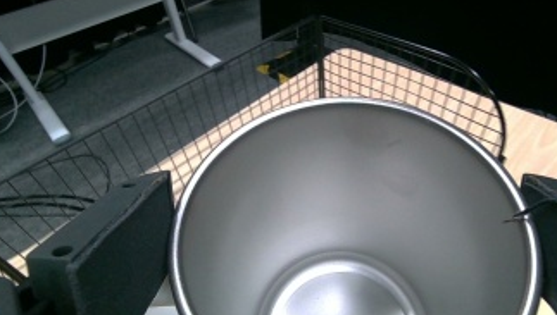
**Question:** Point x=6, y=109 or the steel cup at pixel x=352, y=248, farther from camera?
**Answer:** I'd go with point x=6, y=109.

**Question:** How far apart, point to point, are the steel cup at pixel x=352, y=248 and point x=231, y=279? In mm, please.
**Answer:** I get 44 mm.

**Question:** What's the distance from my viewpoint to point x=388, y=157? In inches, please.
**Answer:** Roughly 4.4 in from the viewpoint.

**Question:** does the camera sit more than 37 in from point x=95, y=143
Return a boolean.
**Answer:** true

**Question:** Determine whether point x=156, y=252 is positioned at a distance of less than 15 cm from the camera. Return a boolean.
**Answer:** true

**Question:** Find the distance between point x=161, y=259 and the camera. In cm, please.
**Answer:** Its depth is about 8.8 cm.

